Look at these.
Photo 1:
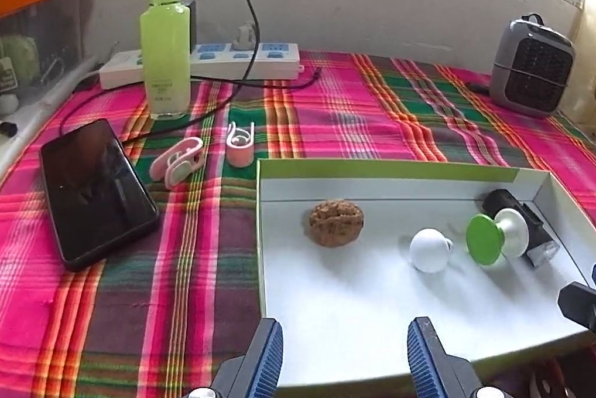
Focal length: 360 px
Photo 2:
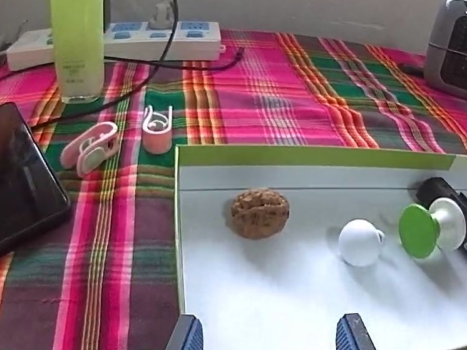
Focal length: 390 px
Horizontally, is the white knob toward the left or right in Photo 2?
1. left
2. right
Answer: 2
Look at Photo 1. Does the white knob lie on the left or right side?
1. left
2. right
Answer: 2
